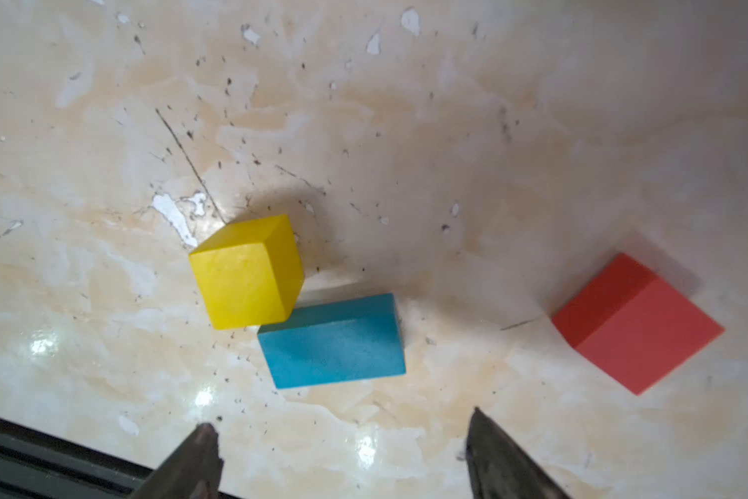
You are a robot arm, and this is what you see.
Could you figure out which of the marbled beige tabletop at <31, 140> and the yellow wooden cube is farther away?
The marbled beige tabletop
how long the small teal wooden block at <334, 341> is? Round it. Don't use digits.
Five centimetres
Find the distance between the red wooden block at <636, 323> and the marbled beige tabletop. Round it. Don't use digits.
Twenty-one centimetres
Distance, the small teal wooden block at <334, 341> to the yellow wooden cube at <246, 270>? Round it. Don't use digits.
Four centimetres
